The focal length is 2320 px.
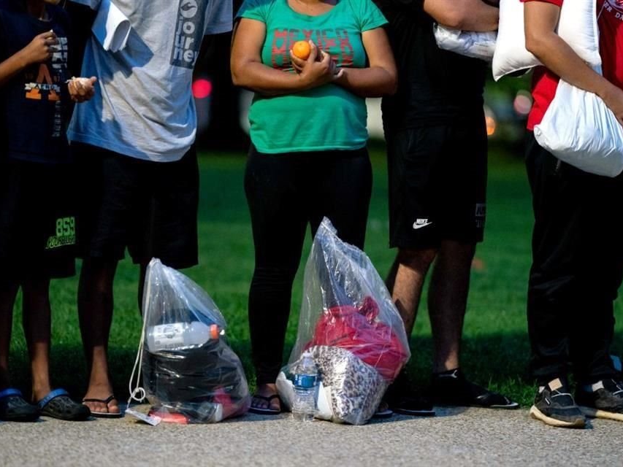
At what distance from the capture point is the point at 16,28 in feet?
30.7

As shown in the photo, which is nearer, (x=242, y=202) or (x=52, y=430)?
(x=52, y=430)

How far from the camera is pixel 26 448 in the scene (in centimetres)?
847

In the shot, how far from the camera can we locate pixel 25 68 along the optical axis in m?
9.26

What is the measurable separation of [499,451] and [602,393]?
1.57 m

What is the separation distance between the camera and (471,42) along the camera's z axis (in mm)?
10106

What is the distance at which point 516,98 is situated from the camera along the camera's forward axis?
2558 inches

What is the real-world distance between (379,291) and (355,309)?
0.54ft

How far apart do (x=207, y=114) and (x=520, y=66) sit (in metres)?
59.1

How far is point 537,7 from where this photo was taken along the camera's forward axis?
953cm

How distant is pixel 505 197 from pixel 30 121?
30.1 m

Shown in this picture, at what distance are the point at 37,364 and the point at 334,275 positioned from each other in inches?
53.3

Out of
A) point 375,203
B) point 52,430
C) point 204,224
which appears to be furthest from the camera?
point 375,203

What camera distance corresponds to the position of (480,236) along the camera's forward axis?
10777 mm

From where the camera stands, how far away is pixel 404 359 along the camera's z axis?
10.0 m

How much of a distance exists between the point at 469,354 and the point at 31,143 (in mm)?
4685

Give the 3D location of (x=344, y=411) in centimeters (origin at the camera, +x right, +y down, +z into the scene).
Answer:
(14, 74, 957)

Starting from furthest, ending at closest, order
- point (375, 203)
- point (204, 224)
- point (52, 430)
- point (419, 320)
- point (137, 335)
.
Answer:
point (375, 203) > point (204, 224) > point (419, 320) > point (137, 335) > point (52, 430)

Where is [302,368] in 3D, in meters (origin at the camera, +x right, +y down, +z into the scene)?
(-0.04, 0.57, 9.83)

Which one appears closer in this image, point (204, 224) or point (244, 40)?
point (244, 40)

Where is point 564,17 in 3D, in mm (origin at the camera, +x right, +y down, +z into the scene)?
(1045, -892, 9580)

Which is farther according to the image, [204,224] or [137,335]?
[204,224]

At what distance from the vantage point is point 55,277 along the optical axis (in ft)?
32.0
